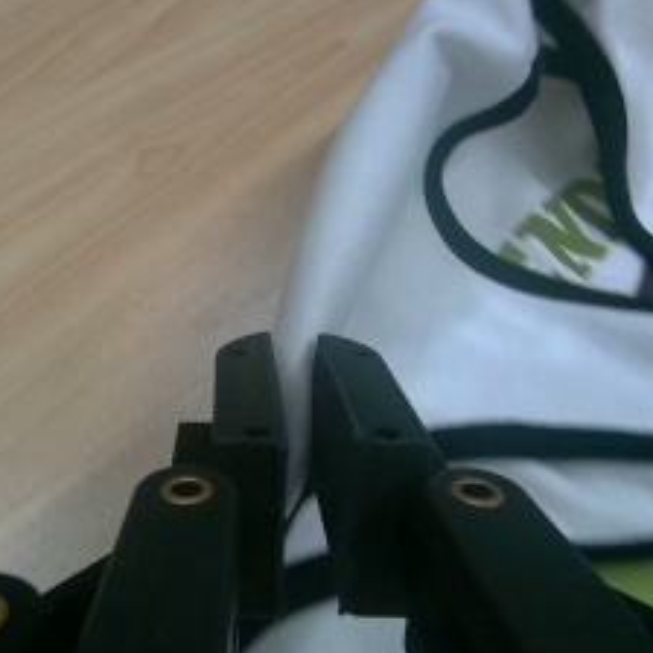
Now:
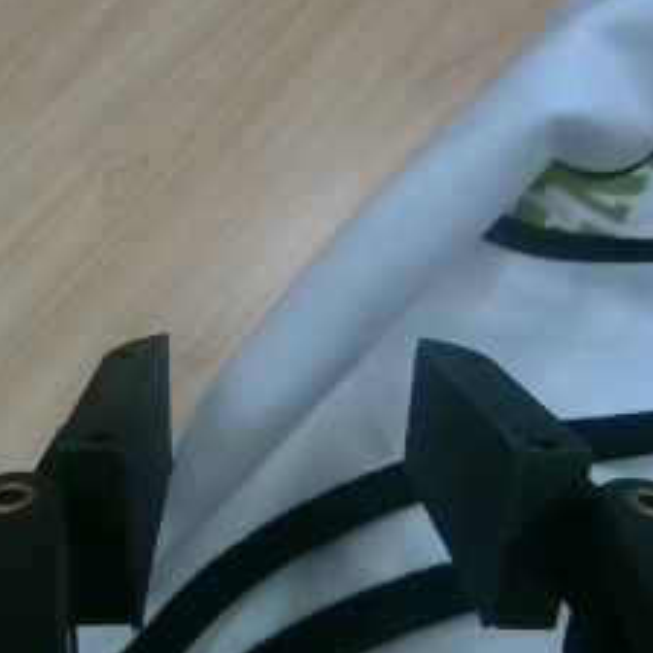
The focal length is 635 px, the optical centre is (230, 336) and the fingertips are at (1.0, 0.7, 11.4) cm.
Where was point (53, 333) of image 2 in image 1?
[74, 278]
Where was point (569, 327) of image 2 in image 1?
[533, 351]
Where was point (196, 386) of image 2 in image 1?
[203, 345]
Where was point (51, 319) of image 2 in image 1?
[73, 265]
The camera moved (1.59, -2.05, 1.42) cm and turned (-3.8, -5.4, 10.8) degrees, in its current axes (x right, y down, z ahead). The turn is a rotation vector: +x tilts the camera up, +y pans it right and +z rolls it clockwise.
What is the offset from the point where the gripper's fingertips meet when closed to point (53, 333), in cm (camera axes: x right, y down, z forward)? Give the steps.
Match in image 1: (74, 278)
Lens distortion: small
With the camera's turn undone = (74, 278) rotated by (3.8, 5.4, -10.8) degrees = (123, 261)
Disparity in y = 261 − 333 = -72 px
Pixels from centre = 261 − 336 = -75 px
Depth = (focal length × move down − pixels from centre × move ahead) / disparity = (635 × (-2.05) − (-75) × 1.42) / (-72) = (-1301.75 − (-106.5)) / (-72) = -1195.25 / (-72) = 16.6 cm
Right of the camera = (x − centre x) × depth / focal length = (53 − 230) × 16.6 / 635 = -4.6 cm
Down from the camera = (y − centre y) × depth / focal length = (333 − 336) × 16.6 / 635 = -0.1 cm
Offset = (right, down, depth) − fingertips = (-4.6, -0.1, 16.6) − (1.0, 0.7, 11.4) = (-5.6, -0.8, 5.2) cm
Is that point where the fingertips would close? no
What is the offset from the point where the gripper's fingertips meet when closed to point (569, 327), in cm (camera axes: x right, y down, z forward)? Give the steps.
Match in image 1: (533, 351)
Lens distortion: small
With the camera's turn undone = (533, 351) rotated by (3.8, 5.4, -10.8) degrees = (604, 243)
Disparity in y = 243 − 327 = -84 px
Pixels from centre = 243 − 336 = -93 px
Depth = (focal length × move down − pixels from centre × move ahead) / disparity = (635 × (-2.05) − (-93) × 1.42) / (-84) = (-1301.75 − (-132.06)) / (-84) = -1169.69 / (-84) = 13.9 cm
Right of the camera = (x − centre x) × depth / focal length = (569 − 230) × 13.9 / 635 = 7.4 cm
Down from the camera = (y − centre y) × depth / focal length = (327 − 336) × 13.9 / 635 = -0.2 cm
Offset = (right, down, depth) − fingertips = (7.4, -0.2, 13.9) − (1.0, 0.7, 11.4) = (6.4, -0.9, 2.5) cm
Is that point where the fingertips would close? no
